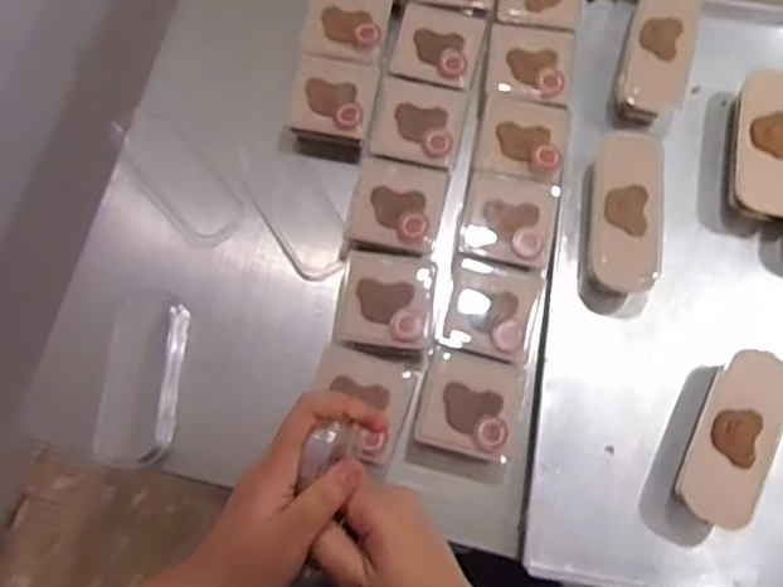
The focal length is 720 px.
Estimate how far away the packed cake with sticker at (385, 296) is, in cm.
67.0
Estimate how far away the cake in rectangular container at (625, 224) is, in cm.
69.5
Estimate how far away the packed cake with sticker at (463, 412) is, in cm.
64.3
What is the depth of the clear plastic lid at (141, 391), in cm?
65.9
